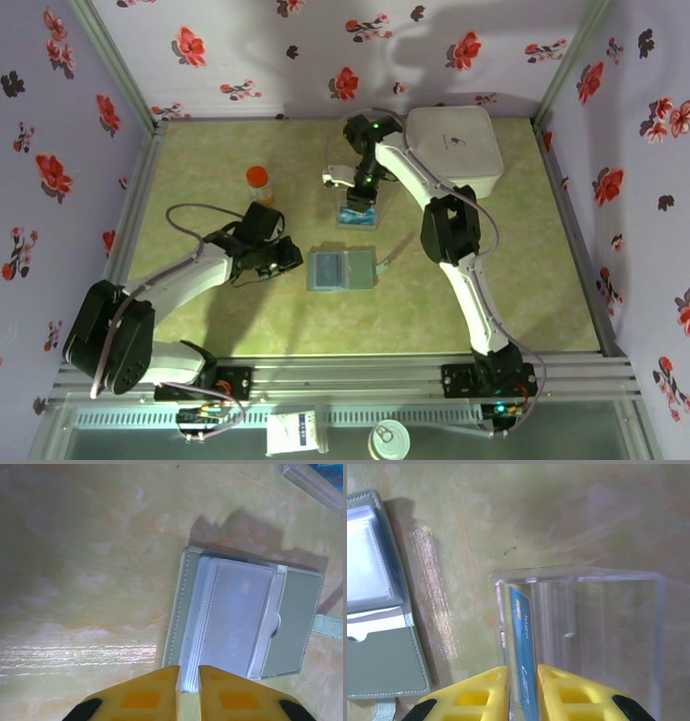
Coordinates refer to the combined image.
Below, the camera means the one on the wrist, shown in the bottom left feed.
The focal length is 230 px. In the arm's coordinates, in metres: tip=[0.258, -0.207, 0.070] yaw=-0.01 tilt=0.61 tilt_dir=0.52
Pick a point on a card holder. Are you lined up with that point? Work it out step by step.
Card holder: pixel (297, 626)
Spot straight below the gripper: (142, 621)
Error right in the picture ≈ 0.149 m
Error up in the picture ≈ -0.029 m
Picture right, in the arm's axes = (cos(yaw), sin(yaw)) = (cos(-0.01), sin(-0.01)) = (1.000, -0.010)
Picture up, in the arm's axes = (-sin(yaw), cos(yaw)) = (0.010, 1.000)
Move = error right × picture right + error up × picture up = 0.149 × (1.000, -0.010) + (-0.029) × (0.010, 1.000) = (0.149, -0.030) m
New position = tip + move = (0.258, -0.207) + (0.149, -0.030) = (0.407, -0.237) m
Length of the move = √(0.149² + (-0.030)²) = 0.152 m
Lined up (within 0.02 m)? 0.152 ≥ 0.02, so no
